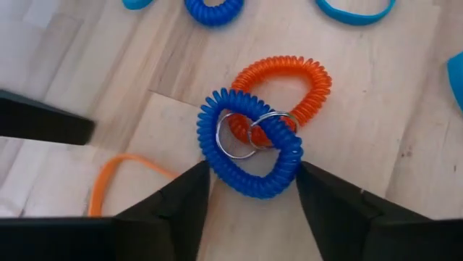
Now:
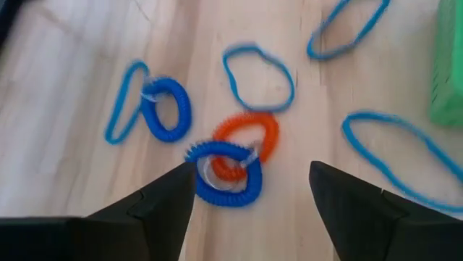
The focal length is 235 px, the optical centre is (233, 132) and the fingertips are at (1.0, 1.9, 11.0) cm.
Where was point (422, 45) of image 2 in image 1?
out of view
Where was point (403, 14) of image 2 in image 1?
out of view
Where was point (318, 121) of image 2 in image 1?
[414, 51]
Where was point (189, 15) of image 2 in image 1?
out of view
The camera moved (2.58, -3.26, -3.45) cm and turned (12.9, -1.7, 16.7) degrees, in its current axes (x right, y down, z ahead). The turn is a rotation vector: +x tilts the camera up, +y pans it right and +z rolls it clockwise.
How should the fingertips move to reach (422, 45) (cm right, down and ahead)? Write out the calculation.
Same point in image 1: out of view, so can't triangulate
Depth ≈ 15.6 cm
Right of the camera ≈ 12.7 cm
Down from the camera ≈ -5.9 cm
From the fingertips = (right, down, depth) − fingertips = (12.7, -5.9, 15.6) − (1.0, 1.9, 11.0) = (11.7, -7.8, 4.6) cm
Would the fingertips close on that exact spot? no
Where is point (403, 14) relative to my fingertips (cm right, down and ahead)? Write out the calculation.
Same point in image 1: out of view, so can't triangulate
Depth ≈ 16.7 cm
Right of the camera ≈ 12.3 cm
Down from the camera ≈ -8.5 cm
From the fingertips = (right, down, depth) − fingertips = (12.3, -8.5, 16.7) − (1.0, 1.9, 11.0) = (11.3, -10.4, 5.7) cm
Would the fingertips close on that exact spot? no
